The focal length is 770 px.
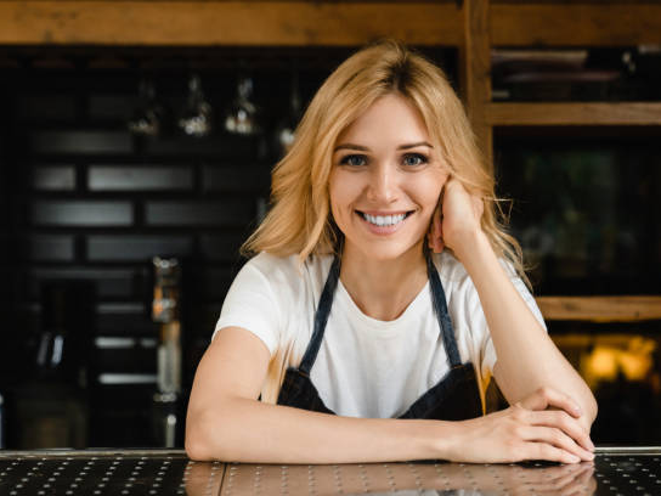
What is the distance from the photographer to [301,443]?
3.55 feet

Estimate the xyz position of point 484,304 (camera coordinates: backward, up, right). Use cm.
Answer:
(-139, -10, 27)

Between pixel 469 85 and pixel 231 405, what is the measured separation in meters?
1.15

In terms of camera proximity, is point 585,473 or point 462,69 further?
point 462,69

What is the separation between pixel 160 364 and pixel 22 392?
1.51ft

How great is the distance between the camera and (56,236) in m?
3.05

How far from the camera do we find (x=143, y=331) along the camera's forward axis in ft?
10.0

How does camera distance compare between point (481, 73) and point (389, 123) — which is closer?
point (389, 123)

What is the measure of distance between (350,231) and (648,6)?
1.28 meters

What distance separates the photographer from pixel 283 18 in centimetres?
206

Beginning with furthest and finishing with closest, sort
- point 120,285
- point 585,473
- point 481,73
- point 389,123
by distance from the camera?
point 120,285
point 481,73
point 389,123
point 585,473

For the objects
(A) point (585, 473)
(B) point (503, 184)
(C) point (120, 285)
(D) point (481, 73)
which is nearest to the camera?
(A) point (585, 473)

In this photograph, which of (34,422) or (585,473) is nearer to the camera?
(585,473)

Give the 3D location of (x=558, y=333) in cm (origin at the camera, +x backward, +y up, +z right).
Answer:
(-250, -28, 73)

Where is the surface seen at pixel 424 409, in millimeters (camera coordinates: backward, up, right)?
(-1477, -307, 180)

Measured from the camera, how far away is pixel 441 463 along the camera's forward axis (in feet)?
3.50

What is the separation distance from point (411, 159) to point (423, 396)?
45 cm

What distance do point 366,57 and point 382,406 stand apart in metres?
0.67

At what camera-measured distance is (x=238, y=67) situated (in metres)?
2.63

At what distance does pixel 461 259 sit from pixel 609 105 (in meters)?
0.81

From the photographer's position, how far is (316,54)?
7.21ft

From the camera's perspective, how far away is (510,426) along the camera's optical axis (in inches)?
43.5

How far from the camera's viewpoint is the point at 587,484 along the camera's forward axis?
0.98 metres
